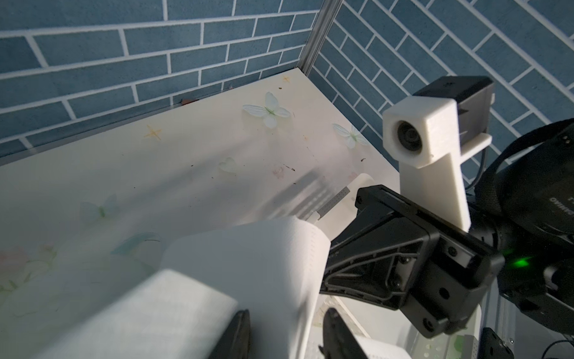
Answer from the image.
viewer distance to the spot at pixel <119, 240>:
284 millimeters.
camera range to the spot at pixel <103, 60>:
294 millimeters.
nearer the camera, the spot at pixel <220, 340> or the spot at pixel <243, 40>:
The spot at pixel <220, 340>.
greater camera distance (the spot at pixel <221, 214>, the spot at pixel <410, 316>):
The spot at pixel <221, 214>.
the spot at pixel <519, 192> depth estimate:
149 millimeters.
